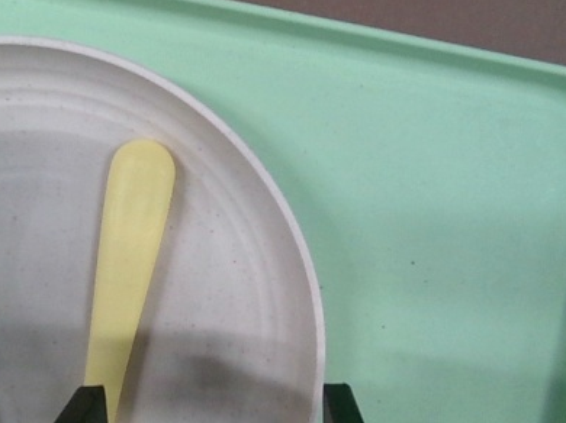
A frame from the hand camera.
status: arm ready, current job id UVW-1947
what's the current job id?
UVW-1947
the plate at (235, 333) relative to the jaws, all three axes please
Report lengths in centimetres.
0.6 cm right; 1.0 cm up; 3.6 cm forward
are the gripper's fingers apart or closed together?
apart
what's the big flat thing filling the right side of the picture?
it's a mint green tray with a raised edge.
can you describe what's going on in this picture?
a pale speckled plate sits on a mint green tray, with a yellow handle-like piece lying in it. two dark gripper tips poke in at the bottom, on either side of the plate's right part. a strip of brown surface shows past the tray at the top right.
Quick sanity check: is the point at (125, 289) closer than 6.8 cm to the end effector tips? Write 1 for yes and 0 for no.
1
